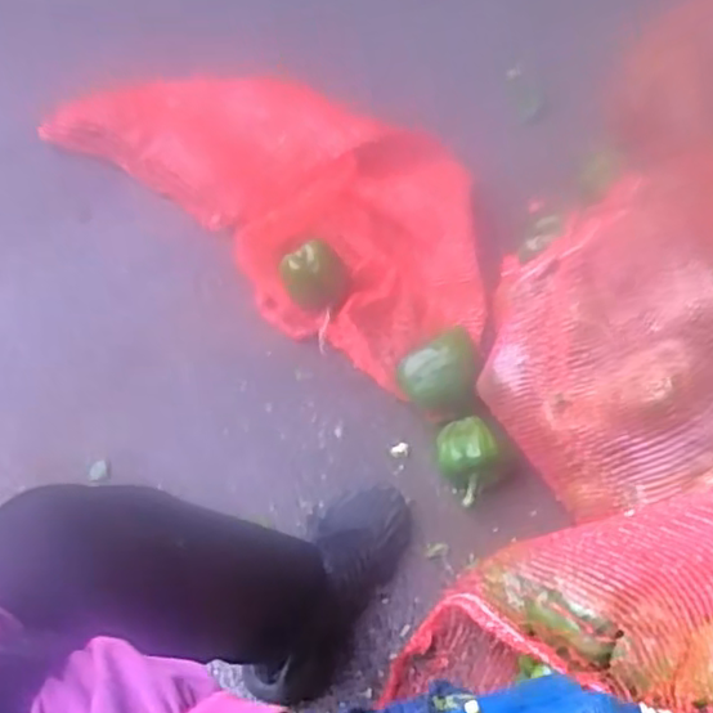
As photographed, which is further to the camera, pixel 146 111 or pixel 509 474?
pixel 146 111

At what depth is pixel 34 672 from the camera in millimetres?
318

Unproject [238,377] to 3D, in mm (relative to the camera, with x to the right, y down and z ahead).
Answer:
(-144, 29, 1048)

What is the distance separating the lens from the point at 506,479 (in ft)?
2.858

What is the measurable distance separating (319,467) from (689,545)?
43.5 cm

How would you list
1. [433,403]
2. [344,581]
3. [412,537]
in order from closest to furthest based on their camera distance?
[344,581]
[412,537]
[433,403]

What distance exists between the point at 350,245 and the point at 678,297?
20.56 inches

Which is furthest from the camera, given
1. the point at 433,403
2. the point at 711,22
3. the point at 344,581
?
the point at 711,22

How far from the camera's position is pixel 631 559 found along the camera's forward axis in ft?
2.128

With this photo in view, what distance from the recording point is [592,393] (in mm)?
748

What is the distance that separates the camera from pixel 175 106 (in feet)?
4.380

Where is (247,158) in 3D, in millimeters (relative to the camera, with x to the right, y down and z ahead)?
(-158, -288, 1270)

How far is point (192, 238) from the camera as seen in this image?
3.980 ft

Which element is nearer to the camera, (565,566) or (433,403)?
(565,566)

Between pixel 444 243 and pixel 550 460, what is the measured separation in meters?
0.393

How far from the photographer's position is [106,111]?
141.1 cm

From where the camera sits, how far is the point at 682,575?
1.961 feet

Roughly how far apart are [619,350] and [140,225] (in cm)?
76.4

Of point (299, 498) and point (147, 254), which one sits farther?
point (147, 254)

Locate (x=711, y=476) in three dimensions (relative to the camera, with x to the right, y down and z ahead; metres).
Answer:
(0.288, 0.098, 0.664)

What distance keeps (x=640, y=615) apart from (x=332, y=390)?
49.7cm

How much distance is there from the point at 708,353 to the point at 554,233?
0.250 meters

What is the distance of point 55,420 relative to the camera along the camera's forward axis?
1.030 metres
